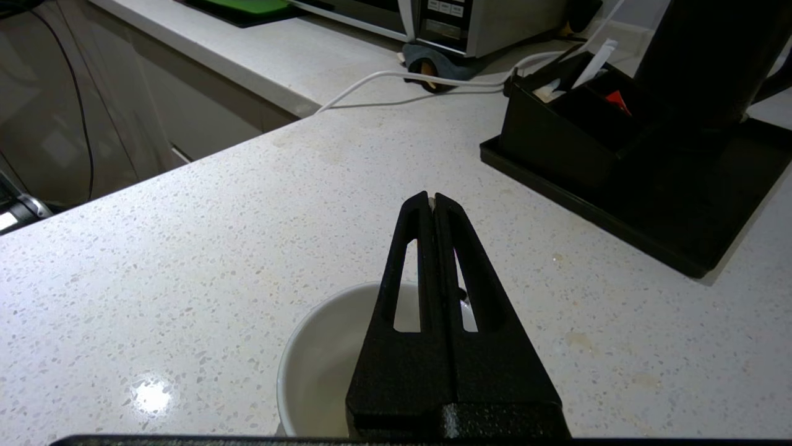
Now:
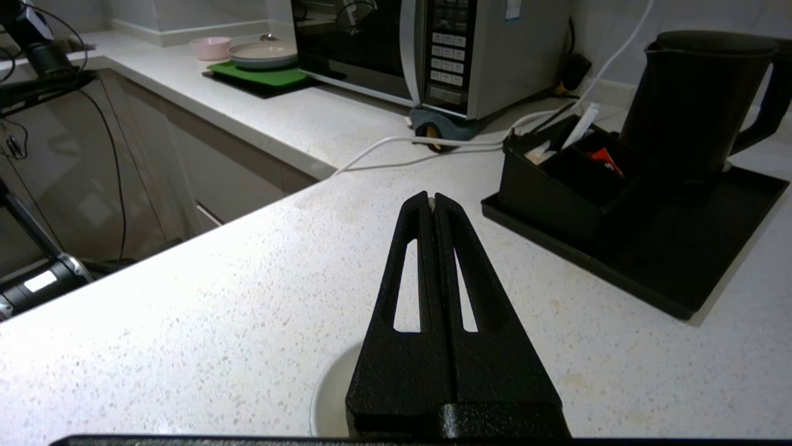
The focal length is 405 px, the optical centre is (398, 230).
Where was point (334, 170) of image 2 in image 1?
[318, 107]
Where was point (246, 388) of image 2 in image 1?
[212, 342]
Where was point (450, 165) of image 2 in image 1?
[445, 106]
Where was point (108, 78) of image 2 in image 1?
[66, 0]
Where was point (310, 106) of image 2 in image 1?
[294, 38]
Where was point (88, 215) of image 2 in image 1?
[53, 155]
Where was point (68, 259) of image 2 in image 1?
[29, 200]
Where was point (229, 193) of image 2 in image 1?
[205, 134]
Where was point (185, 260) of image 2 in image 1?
[146, 199]
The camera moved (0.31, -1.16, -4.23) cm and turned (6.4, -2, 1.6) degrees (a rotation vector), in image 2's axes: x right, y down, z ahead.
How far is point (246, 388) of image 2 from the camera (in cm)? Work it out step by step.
Same point in image 1: (212, 342)
Lens distortion: small
Corrected for the turn = (212, 342) rotated by (-6.4, 2, -1.6) degrees = (226, 395)
Parallax in x = 226 − 246 = -20 px
Pixels from centre = 226 − 398 = -172 px
Depth = (focal length × move right − pixels from centre × move ahead) / parallax = (405 × 0.31 − (-172) × (-4.23)) / (-20) = (125.55 − 727.56) / (-20) = -602.01 / (-20) = 30.1 cm
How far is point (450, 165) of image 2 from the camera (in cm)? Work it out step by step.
Same point in image 1: (445, 106)
Lens distortion: small
Corrected for the turn = (445, 106) rotated by (-6.4, 2, -1.6) degrees = (455, 152)
Parallax in y = 152 − 165 = -13 px
Pixels from centre = 152 − 230 = -78 px
Depth = (focal length × move down − pixels from centre × move ahead) / parallax = (405 × (-1.16) − (-78) × (-4.23)) / (-13) = (-469.8 − 329.94) / (-13) = -799.74 / (-13) = 61.5 cm
